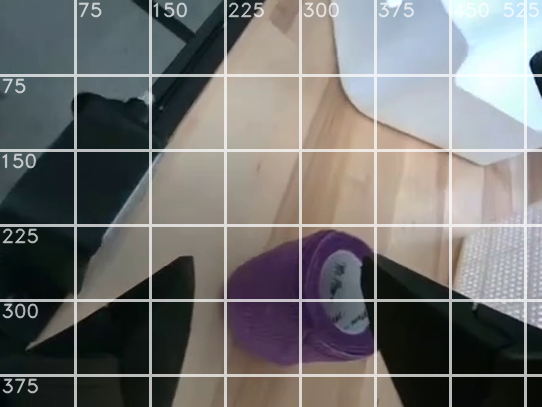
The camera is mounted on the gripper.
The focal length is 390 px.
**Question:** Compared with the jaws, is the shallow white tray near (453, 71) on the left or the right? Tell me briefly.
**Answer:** That's right.

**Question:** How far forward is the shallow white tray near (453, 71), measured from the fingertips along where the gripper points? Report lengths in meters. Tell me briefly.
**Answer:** Something like 0.137 metres.

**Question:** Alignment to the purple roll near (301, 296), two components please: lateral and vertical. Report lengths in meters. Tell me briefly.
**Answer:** Adjust 0.006 metres to the right and 0.014 metres down.

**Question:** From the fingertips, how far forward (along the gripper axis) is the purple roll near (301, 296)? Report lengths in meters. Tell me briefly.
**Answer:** 0.012 metres.

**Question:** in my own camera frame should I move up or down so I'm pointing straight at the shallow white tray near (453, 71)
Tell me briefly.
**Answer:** Nudge it up.

